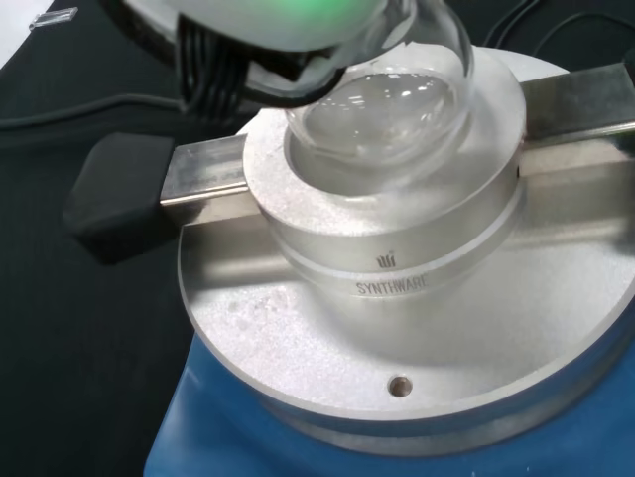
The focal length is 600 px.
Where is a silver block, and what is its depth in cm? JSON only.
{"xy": [397, 257], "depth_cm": 15.3}
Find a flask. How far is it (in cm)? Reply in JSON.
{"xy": [382, 98], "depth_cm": 15.4}
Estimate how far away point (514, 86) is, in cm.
16.1
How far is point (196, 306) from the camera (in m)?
0.18
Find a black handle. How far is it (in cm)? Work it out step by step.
Position in the image: (119, 194)
Edge pixels: (68, 199), (159, 197)
Span in the image = √((159 − 68)² + (199 − 197)²) = 91 px
Actual span ≈ 2.8 cm
Distance = focal length × actual span ÷ span in the image = 600 × 2.8 ÷ 91 = 18.5 cm
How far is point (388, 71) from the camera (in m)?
0.15
